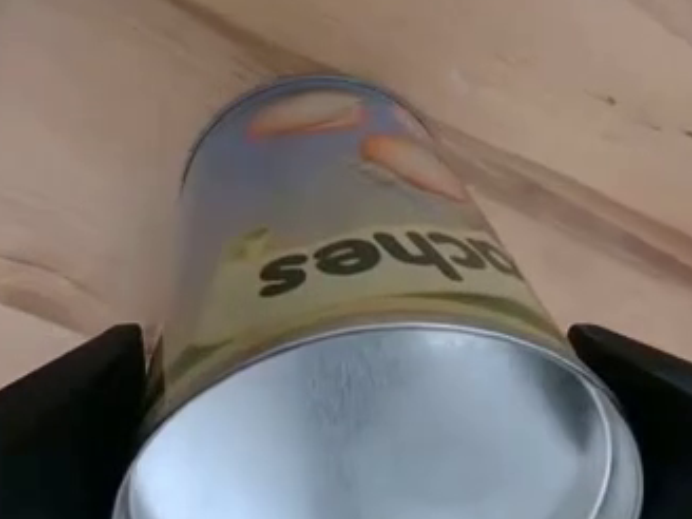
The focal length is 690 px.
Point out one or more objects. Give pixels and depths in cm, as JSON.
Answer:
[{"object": "peach-labelled can", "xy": [359, 399], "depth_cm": 8.9}]

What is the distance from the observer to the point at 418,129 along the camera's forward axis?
14.5 centimetres

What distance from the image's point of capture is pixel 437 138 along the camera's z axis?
16.5cm

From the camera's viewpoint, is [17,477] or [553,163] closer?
[17,477]

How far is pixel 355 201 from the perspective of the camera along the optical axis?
3.86 inches

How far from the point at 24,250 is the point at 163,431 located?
0.334 feet

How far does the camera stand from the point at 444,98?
0.526 ft

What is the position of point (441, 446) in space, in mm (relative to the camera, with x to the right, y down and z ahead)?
(13, 25, 94)

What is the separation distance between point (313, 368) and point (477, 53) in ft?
0.325

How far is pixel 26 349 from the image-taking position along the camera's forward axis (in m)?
0.178

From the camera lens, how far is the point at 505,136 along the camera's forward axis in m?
0.167

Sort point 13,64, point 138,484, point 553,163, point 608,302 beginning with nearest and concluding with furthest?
point 138,484 < point 13,64 < point 553,163 < point 608,302

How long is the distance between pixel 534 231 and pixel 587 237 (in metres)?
0.015

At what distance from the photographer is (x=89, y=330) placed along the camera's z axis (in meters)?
0.177

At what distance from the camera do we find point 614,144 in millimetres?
172

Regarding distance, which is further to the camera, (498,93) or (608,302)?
(608,302)

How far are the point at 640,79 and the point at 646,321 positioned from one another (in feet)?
0.236

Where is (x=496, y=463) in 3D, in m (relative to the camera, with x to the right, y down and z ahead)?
(0.020, 0.028, 0.096)
